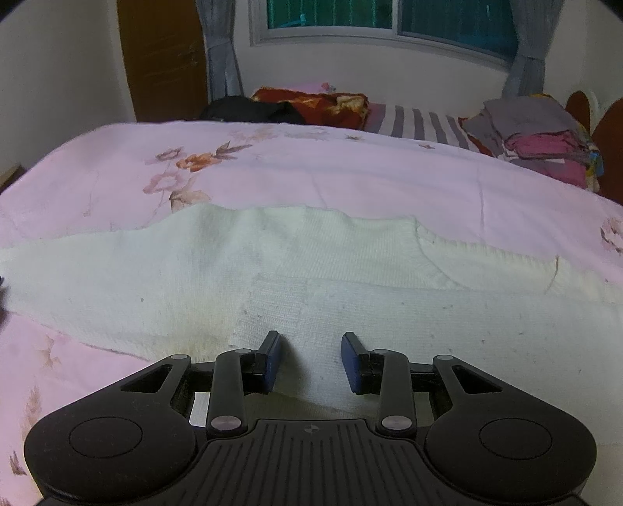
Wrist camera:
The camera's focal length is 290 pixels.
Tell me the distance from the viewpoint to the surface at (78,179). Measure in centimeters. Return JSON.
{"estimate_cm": 32.4}
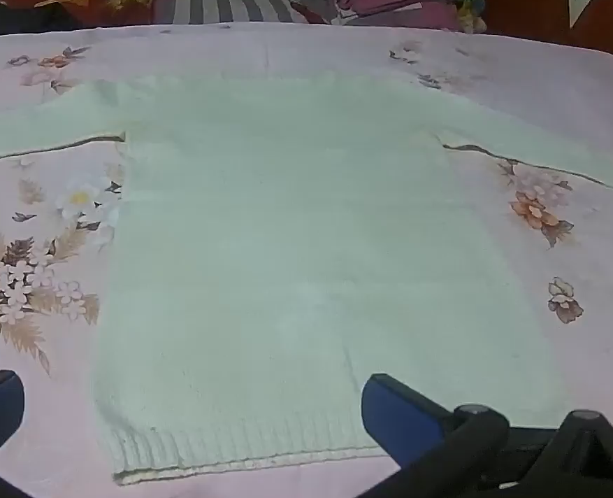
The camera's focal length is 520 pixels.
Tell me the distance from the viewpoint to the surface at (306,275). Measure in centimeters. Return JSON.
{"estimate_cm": 42.5}
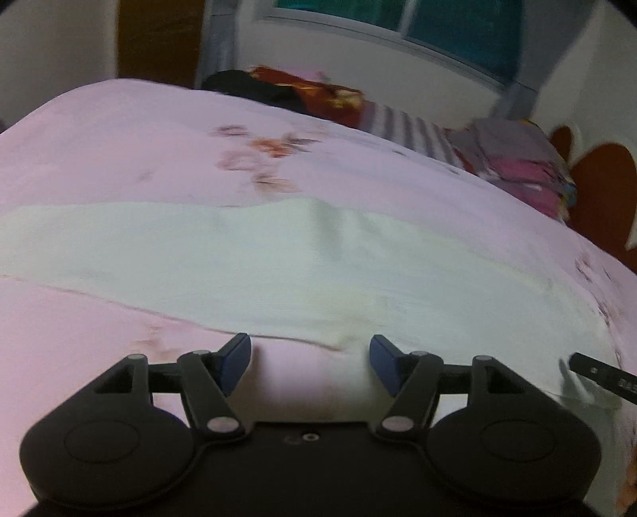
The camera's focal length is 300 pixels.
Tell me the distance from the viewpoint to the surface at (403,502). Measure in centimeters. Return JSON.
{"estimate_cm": 3.7}
